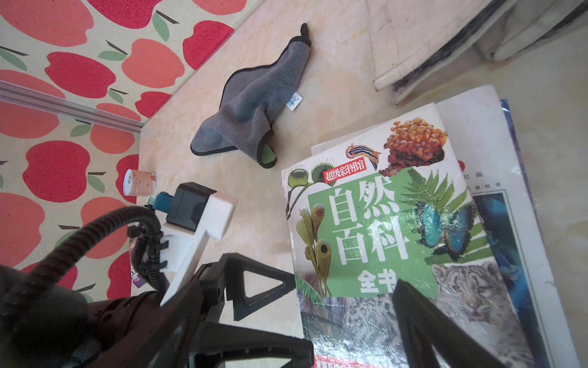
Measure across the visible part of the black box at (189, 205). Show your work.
Actual size: about 3.2 cm
Edges: (182, 227), (198, 184)
Apparent size = sqrt((198 - 182)^2 + (227 - 184)^2) = 46 px
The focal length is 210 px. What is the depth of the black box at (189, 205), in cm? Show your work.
Depth = focal length * actual size / apparent size = 210 * 3.2 / 46 = 14.6 cm
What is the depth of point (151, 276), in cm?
15.4
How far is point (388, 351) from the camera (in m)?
0.17
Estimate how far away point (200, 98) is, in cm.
54.1
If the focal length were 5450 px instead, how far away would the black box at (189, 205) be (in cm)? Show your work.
Depth = focal length * actual size / apparent size = 5450 * 3.2 / 46 = 379.1 cm
